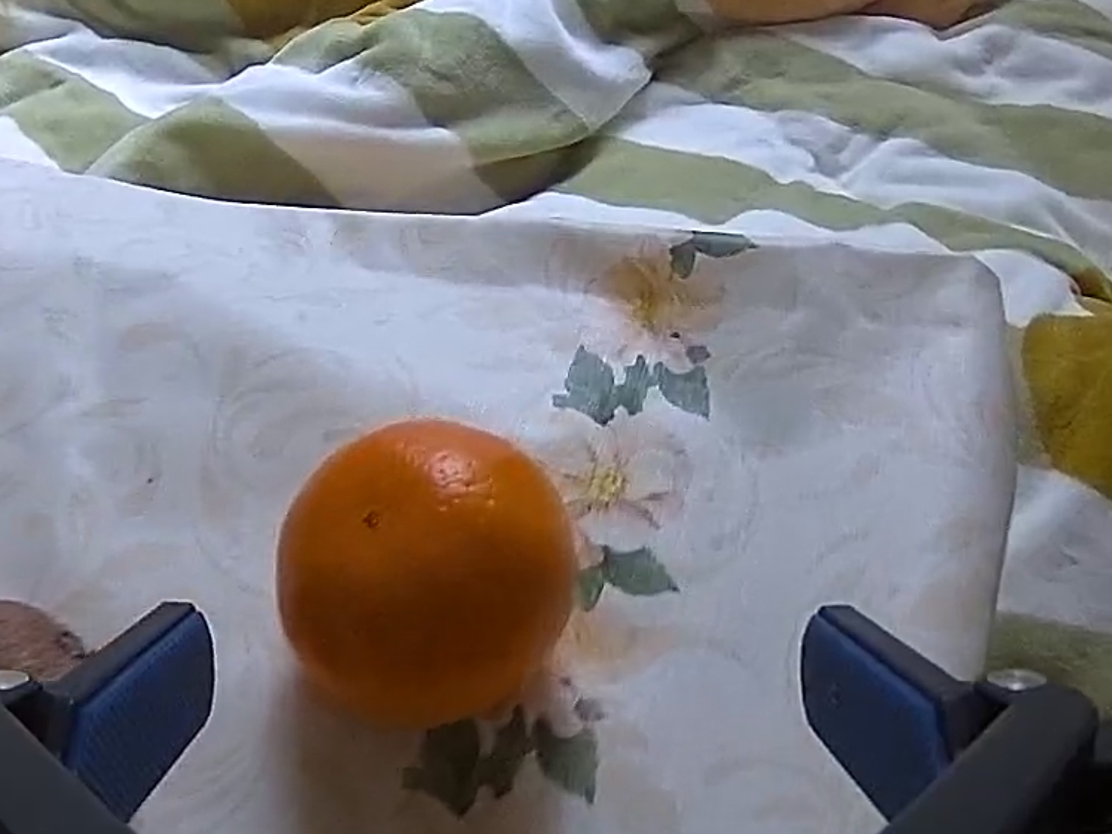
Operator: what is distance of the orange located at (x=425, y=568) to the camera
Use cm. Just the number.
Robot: 18.6
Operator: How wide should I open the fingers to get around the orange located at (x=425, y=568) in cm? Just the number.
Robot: 5.5
